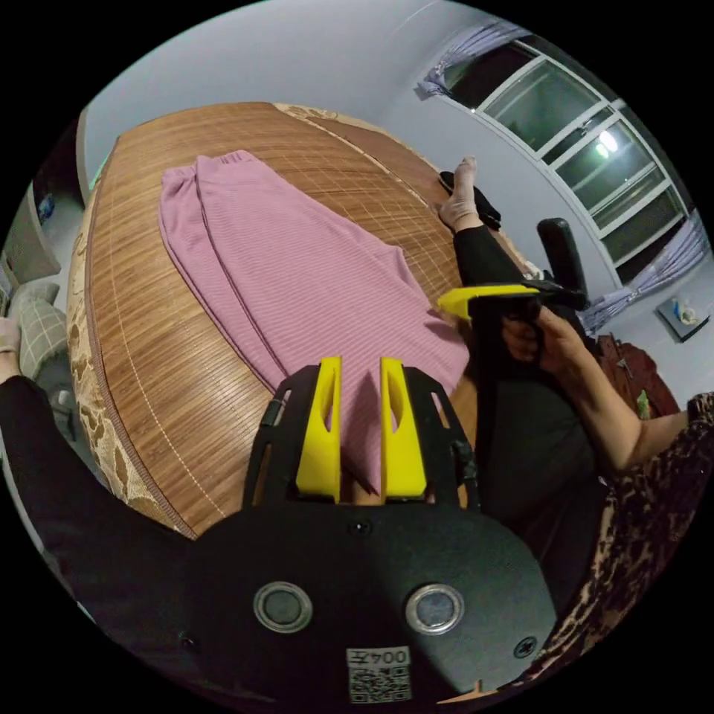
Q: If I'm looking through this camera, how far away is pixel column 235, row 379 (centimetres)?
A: ~19.3cm
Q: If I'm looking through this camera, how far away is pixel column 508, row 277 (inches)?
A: ~16.0in
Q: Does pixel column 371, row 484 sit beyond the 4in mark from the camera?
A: yes
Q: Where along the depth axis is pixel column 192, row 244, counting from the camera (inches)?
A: ~8.1in
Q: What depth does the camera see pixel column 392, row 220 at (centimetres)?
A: ~42.9cm
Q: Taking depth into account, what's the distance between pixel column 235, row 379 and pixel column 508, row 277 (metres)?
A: ~0.572m
